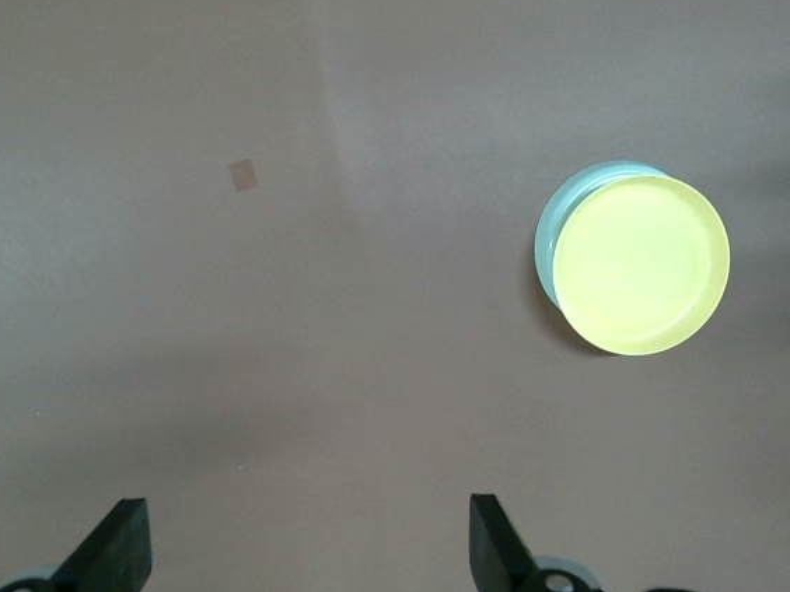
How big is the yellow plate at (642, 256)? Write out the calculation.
Actual size ≈ 18.4 cm
Edge pixels: (641, 177), (641, 354)
Apparent size = 354 - 177 = 177 px
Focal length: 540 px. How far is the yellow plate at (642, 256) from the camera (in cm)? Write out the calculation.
Distance from the camera = focal length × actual size / apparent size = 540 × 18.4 / 177 = 56.1 cm
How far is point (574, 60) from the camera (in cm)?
55.8
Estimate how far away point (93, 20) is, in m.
0.544
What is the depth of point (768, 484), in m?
0.617
